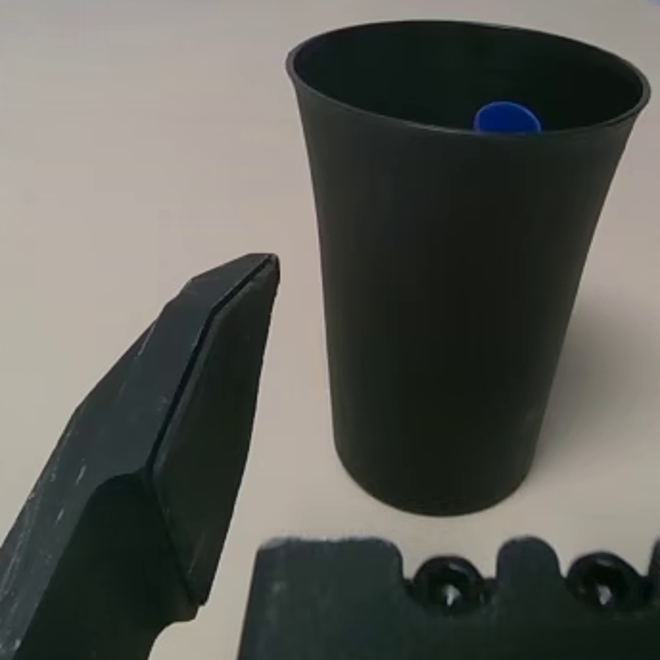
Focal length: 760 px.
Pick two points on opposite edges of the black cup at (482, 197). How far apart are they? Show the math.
Real size: about 12.9 cm
Edge pixels: (461, 24), (519, 483)
Apparent size = sqrt((519 - 461)^2 + (483 - 24)^2) = 463 px
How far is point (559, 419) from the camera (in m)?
0.24
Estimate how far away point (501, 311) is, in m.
0.17
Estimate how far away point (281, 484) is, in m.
0.21
